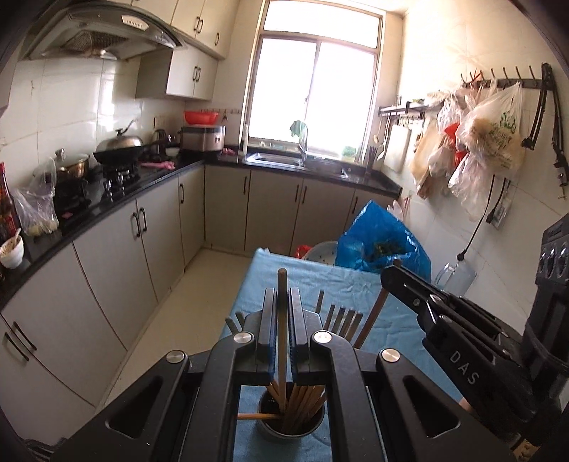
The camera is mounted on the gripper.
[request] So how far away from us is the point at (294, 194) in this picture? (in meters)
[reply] Approximately 1.501 meters.
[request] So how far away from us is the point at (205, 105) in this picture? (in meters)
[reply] Approximately 1.706 meters.
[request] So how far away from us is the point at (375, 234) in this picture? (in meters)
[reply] Approximately 0.885 meters.
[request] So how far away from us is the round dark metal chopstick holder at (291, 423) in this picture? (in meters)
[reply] Approximately 0.213 meters.
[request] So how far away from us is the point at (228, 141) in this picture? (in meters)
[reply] Approximately 1.867 meters.
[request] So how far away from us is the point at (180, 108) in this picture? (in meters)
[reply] Approximately 1.637 meters.
